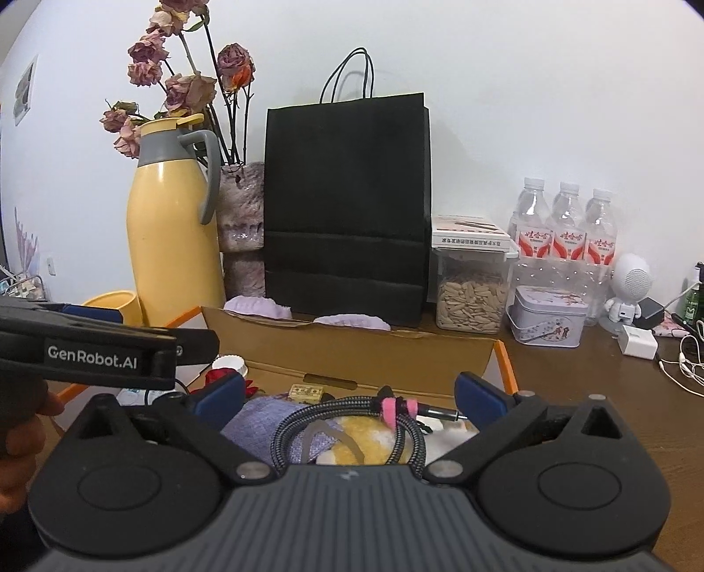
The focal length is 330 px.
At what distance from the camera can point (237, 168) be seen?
0.472m

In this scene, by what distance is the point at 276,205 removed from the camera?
0.488 m

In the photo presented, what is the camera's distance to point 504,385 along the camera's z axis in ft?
0.727

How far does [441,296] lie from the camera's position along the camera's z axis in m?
0.443

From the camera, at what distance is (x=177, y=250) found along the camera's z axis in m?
0.387

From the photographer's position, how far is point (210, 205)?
38.7 centimetres

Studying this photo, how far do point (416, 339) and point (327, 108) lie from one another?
0.344 meters

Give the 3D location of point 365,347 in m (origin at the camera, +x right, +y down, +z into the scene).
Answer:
(0.014, 0.051, 0.315)

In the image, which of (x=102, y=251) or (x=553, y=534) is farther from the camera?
(x=102, y=251)

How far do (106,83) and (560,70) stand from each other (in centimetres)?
115.7

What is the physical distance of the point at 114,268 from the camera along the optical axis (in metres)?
0.844

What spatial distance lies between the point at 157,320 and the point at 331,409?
0.327 meters

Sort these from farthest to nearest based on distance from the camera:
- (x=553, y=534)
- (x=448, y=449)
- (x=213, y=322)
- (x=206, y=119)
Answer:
(x=206, y=119) > (x=213, y=322) > (x=448, y=449) > (x=553, y=534)

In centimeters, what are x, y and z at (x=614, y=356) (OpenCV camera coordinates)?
(37.4, 8.9, 35.0)

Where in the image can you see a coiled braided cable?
(348,418)

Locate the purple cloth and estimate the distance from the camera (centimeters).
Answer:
[264,423], 20.8 centimeters

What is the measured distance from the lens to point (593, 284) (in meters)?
0.424

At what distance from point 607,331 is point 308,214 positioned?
522 millimetres

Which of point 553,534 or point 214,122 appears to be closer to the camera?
point 553,534
